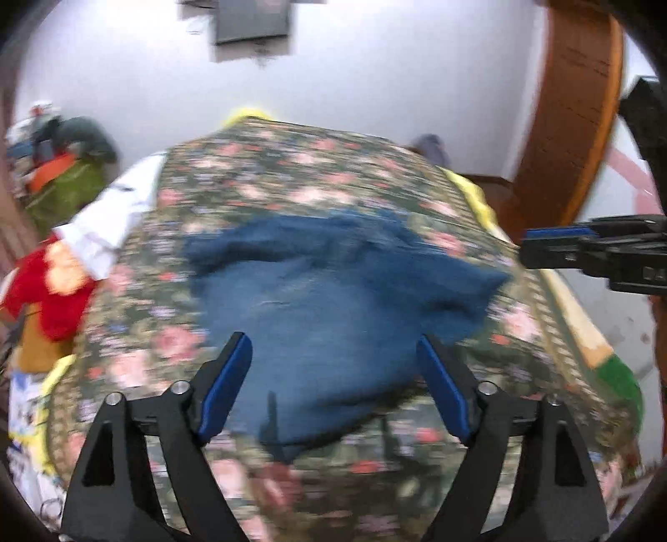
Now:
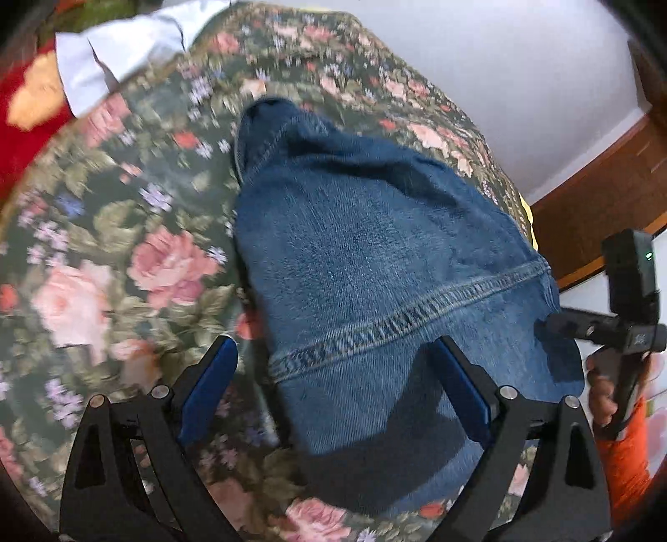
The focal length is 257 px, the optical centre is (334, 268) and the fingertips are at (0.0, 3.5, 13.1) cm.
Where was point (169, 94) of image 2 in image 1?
[148, 252]
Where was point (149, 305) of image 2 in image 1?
[169, 364]
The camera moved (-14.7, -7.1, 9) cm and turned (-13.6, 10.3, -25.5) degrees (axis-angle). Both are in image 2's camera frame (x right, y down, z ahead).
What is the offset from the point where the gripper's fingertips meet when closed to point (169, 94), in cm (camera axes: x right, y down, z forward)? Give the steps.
Match in image 1: (148, 252)
Lens distortion: too large to triangulate
Depth ≈ 16.1 cm
Right of the camera ≈ -15.4 cm
Down from the camera ≈ -16.3 cm
Offset = (right, down, depth) − fingertips = (-15.4, -16.3, 16.1) − (0.0, 3.5, 13.1) = (-15.4, -19.8, 3.0) cm
If I closed now, would that point be between the fingertips? no
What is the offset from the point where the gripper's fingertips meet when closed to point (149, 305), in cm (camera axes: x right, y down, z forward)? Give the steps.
Match in image 1: (169, 364)
Lens distortion: noticeable, but triangulation still works here
With the camera's turn undone = (169, 364) rotated by (13.6, -10.3, 25.5) degrees = (85, 211)
Parallax in y = 211 − 305 = -94 px
Pixels from centre = 211 − 268 = -57 px
Depth = (focal length × move down − pixels from centre × move ahead) ÷ parallax = (257 × (-7.1) − (-57) × 9) ÷ (-94) = (-1824.7 − (-513)) ÷ (-94) = -1311.7 ÷ (-94) = 14.0 cm
Right of the camera ≈ -12.5 cm
Down from the camera ≈ 2.5 cm
Offset = (right, down, depth) − fingertips = (-12.5, 2.5, 14.0) − (0.0, 3.5, 13.1) = (-12.5, -1.0, 0.9) cm
If I closed now, would that point be between the fingertips? no
